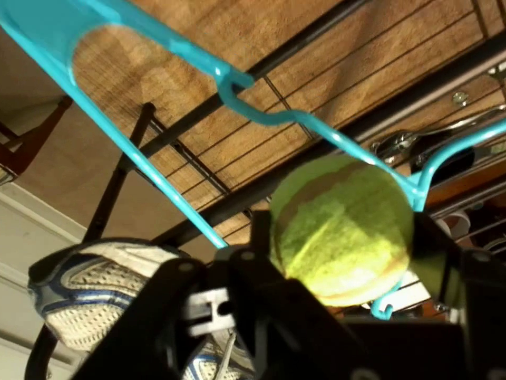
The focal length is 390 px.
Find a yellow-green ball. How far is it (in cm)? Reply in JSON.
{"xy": [341, 226], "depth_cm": 14.5}
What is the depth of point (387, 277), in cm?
14.7
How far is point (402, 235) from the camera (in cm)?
14.9
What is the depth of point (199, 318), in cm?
11.5
